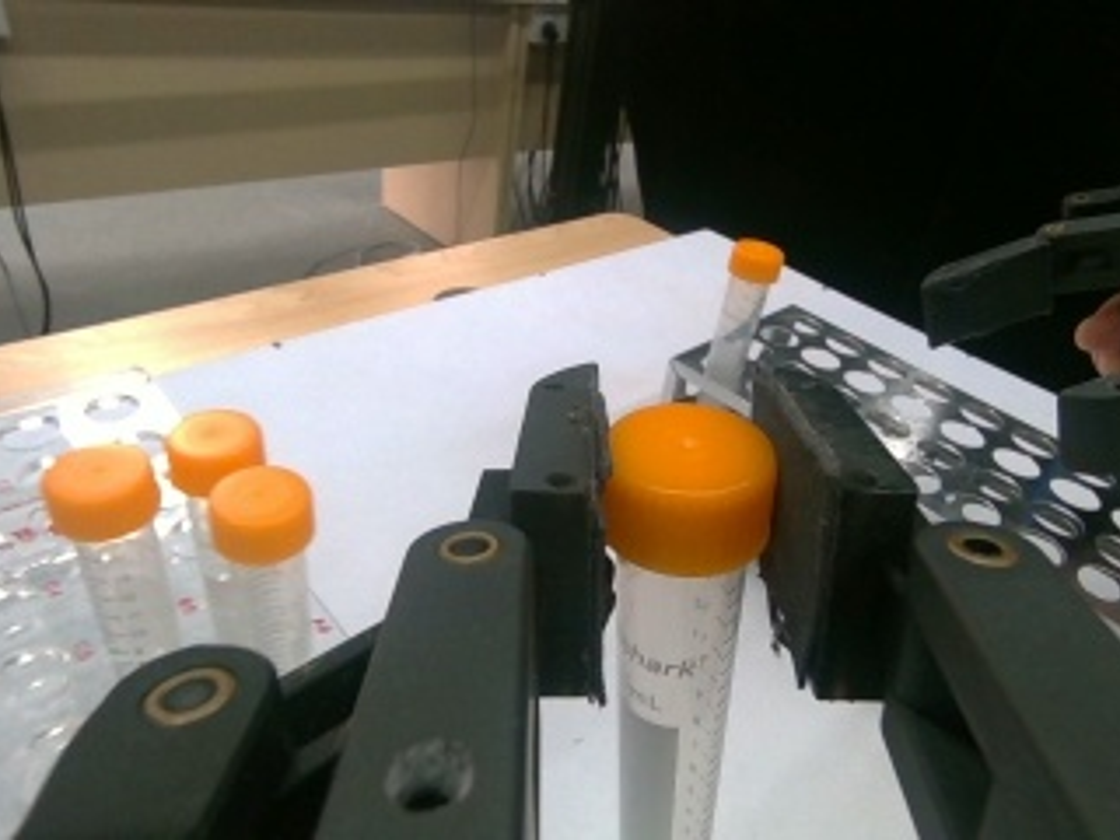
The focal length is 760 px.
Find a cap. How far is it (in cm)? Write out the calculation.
Pixel: (260, 502)
Edge pixels: (260, 467), (260, 561)
Size in pixels = 561 − 467 = 94 px
Actual size ≈ 2.1 cm
Depth = focal length × actual size ÷ size in pixels = 760 × 2.1 ÷ 94 = 17.0 cm
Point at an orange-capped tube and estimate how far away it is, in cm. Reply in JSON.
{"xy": [687, 491], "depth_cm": 8.4}
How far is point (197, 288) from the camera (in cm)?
179.0
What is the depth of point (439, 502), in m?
0.345
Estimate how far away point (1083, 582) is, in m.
0.253
